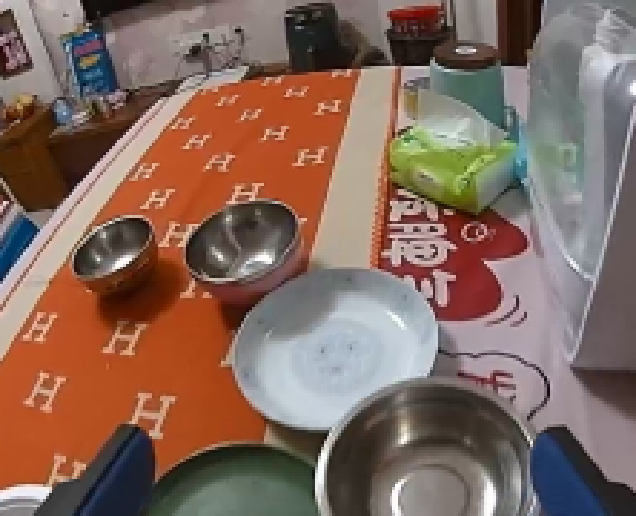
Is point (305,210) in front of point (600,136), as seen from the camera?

Nope

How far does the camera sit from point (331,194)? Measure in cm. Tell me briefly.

Looks like 62.9cm.

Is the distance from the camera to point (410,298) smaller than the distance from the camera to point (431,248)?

Yep

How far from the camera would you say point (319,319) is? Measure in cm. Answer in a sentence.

Point (319,319) sits about 46.3cm away.

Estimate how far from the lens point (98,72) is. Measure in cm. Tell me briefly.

Approximately 230.2cm.

